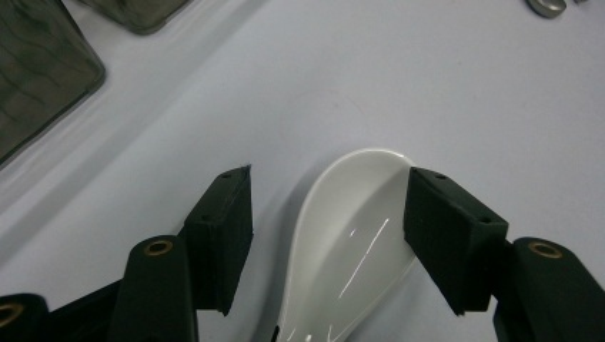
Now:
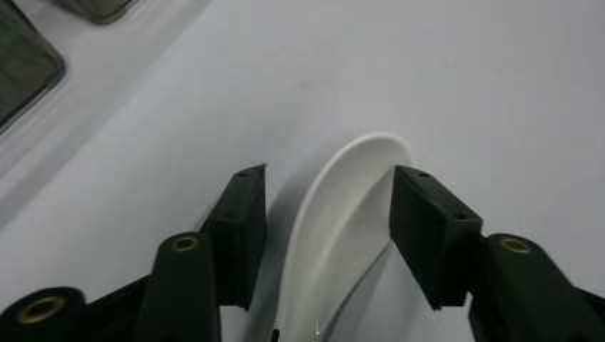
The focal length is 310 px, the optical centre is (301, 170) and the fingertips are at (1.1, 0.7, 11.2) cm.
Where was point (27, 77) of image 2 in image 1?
[70, 82]
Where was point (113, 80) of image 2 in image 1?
[151, 90]
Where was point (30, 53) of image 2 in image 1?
[74, 58]
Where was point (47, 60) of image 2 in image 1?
[90, 67]
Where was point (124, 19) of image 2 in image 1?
[164, 30]
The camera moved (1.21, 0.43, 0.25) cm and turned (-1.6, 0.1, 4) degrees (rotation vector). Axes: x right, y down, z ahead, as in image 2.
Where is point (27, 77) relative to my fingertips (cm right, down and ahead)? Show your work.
Match in image 1: (70, 82)
Lens distortion: small
Without the rotation = (70, 82) rotated by (1.6, -0.1, -4) degrees = (61, 89)
Disparity in x = 61 - 27 = 34 px
Pixels from centre = 61 - 301 = -240 px
Depth = (focal length * move right - pixels from centre * move ahead) / disparity = (310 * 1.21 - (-240) * 0.25) / 34 = (375.1 - (-60)) / 34 = 435.1 / 34 = 12.8 cm
Right of the camera = (x - centre x) * depth / focal length = (27 - 301) * 12.8 / 310 = -11.3 cm
Down from the camera = (y - centre y) * depth / focal length = (77 - 170) * 12.8 / 310 = -3.8 cm
Offset = (right, down, depth) - fingertips = (-11.3, -3.8, 12.8) - (1.1, 0.7, 11.2) = (-12.4, -4.5, 1.6) cm
Between the fingers? no
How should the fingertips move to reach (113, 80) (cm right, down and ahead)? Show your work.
Match in image 1: (151, 90)
Lens distortion: small
Without the rotation = (151, 90) rotated by (1.6, -0.1, -4) degrees = (144, 91)
Disparity in x = 144 - 113 = 31 px
Pixels from centre = 144 - 301 = -157 px
Depth = (focal length * move right - pixels from centre * move ahead) / disparity = (310 * 1.21 - (-157) * 0.25) / 31 = (375.1 - (-39.25)) / 31 = 414.35 / 31 = 13.4 cm
Right of the camera = (x - centre x) * depth / focal length = (113 - 301) * 13.4 / 310 = -8.1 cm
Down from the camera = (y - centre y) * depth / focal length = (80 - 170) * 13.4 / 310 = -3.9 cm
Offset = (right, down, depth) - fingertips = (-8.1, -3.9, 13.4) - (1.1, 0.7, 11.2) = (-9.2, -4.6, 2.2) cm
Between the fingers? no
